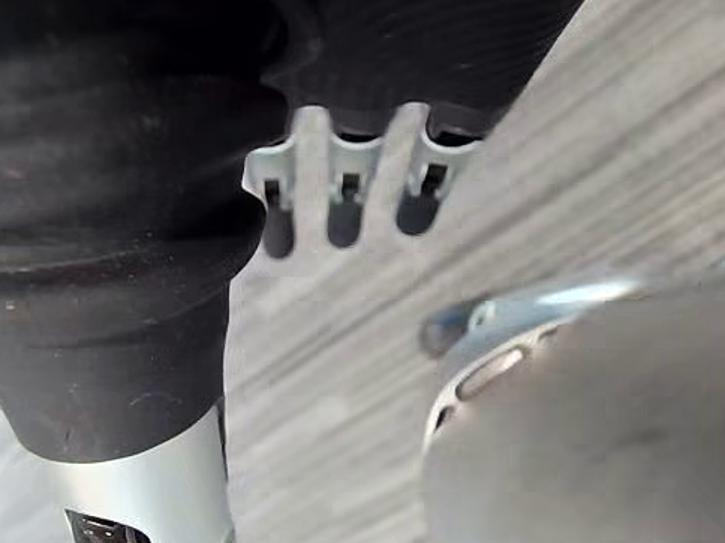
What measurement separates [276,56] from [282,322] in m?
0.543

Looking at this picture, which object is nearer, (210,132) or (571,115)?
(210,132)

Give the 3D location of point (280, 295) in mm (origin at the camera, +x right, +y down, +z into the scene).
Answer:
(-110, 33, 605)

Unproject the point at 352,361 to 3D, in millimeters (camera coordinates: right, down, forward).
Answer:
(-12, 114, 572)

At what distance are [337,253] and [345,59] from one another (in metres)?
0.504

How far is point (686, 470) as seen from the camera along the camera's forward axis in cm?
14.4

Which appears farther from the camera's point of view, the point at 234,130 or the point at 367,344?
the point at 367,344

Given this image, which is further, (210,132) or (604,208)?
(604,208)

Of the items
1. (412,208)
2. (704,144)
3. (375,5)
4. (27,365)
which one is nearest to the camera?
(27,365)

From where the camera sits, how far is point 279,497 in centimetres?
57.8

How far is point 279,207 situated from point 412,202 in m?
0.052

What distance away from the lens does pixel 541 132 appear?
551 millimetres

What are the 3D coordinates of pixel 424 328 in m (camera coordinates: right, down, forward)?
(0.074, 0.069, 0.554)

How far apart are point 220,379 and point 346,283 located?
50.8cm

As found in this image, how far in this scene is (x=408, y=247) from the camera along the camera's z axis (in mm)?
571

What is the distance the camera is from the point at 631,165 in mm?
525

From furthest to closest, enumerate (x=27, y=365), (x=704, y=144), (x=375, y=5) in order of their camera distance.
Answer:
(x=704, y=144) → (x=375, y=5) → (x=27, y=365)

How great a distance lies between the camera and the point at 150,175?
0.168 feet

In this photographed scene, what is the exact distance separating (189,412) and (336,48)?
0.228 ft

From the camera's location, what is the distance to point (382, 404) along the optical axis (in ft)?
1.828

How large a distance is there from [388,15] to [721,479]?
0.150 m

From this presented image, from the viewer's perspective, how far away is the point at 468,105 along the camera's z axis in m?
0.110

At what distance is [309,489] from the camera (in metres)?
0.569
